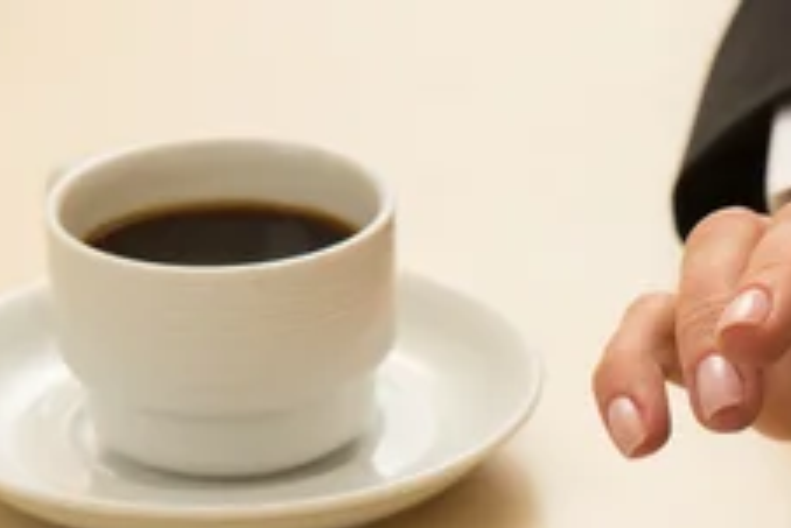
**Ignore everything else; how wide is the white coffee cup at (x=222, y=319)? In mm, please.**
That'd be about 70 mm.

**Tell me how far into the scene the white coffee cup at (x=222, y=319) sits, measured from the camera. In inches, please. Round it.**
I'd estimate 39 in.

